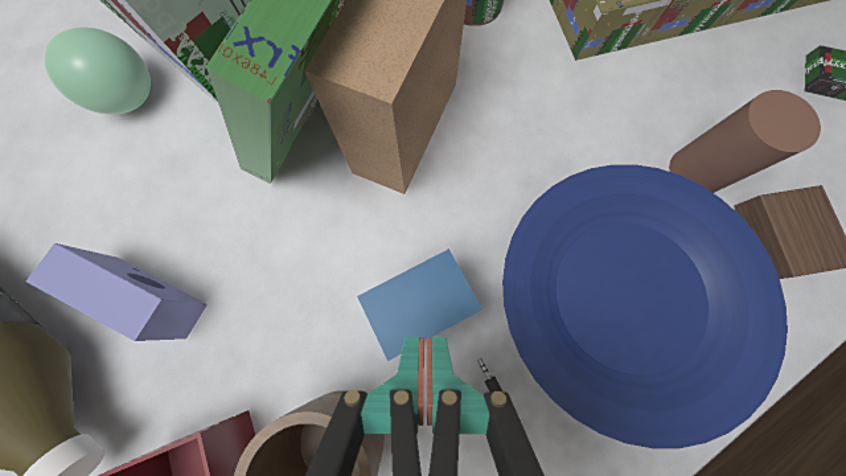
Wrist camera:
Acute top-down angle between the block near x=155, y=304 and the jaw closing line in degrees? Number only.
25

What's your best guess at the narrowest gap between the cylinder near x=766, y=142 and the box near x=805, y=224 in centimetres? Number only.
1.5

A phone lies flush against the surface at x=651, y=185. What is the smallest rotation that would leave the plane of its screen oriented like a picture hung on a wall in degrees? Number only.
73

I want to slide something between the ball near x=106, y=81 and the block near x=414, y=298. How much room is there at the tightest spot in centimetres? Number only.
22.4

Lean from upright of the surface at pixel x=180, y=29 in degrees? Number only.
0

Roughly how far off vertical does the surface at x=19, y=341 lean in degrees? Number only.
14

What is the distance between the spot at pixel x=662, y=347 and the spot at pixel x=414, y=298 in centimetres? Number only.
17.0

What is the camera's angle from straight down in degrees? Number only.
14

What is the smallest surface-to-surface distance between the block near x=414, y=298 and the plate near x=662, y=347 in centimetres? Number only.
1.9

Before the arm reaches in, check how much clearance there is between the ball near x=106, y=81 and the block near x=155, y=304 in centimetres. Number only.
10.2

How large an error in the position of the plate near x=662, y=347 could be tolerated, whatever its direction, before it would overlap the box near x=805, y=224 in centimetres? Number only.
0.4

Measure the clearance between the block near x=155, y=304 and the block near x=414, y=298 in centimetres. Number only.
11.2

